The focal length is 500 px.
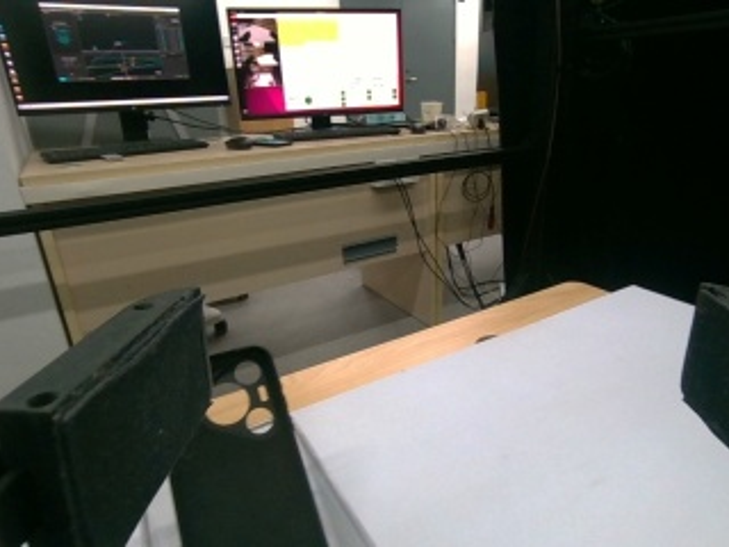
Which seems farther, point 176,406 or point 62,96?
point 62,96

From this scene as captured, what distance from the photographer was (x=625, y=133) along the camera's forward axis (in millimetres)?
1456

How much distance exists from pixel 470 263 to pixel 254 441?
1.82 m

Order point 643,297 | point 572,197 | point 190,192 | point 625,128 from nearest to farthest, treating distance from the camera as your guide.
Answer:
point 643,297, point 190,192, point 625,128, point 572,197

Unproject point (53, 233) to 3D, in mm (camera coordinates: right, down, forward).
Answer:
(-764, -98, 1257)

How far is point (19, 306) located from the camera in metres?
1.23

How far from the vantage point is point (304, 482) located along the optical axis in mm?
316

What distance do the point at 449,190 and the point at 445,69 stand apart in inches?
85.85

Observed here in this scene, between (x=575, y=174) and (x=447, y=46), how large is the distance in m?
2.43

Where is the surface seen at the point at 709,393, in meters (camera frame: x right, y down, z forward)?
(0.061, 0.021, 0.083)

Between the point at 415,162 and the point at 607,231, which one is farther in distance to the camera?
the point at 607,231

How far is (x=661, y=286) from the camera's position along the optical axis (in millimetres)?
1453

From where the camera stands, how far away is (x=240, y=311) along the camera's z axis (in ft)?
7.23

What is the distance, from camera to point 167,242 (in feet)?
4.57

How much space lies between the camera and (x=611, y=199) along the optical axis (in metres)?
1.56

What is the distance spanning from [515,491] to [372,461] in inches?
4.49

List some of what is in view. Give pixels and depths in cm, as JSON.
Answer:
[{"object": "wooden desk", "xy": [251, 229], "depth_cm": 149.8}, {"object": "case", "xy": [251, 468], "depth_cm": 31.5}]

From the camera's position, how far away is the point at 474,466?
38.8 cm
